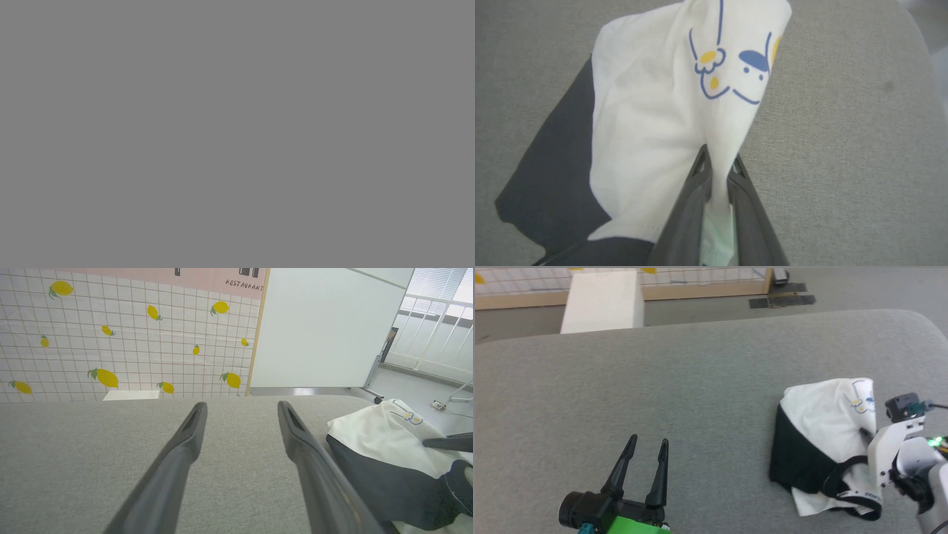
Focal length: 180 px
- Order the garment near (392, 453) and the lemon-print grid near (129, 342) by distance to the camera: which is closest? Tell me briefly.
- It's the garment.
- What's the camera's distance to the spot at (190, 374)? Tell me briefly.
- Maybe 91.6 cm.
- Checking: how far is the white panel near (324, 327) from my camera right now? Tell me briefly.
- 116.2 cm, roughly.
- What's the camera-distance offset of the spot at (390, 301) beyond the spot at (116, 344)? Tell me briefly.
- My estimate is 44.7 cm.
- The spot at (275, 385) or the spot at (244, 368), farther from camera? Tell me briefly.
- Probably the spot at (275, 385).
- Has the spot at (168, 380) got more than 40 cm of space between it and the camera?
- Yes.
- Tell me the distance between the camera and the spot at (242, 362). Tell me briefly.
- 96.0 cm or so.
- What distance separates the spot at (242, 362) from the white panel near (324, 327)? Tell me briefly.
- Just about 63.6 cm.
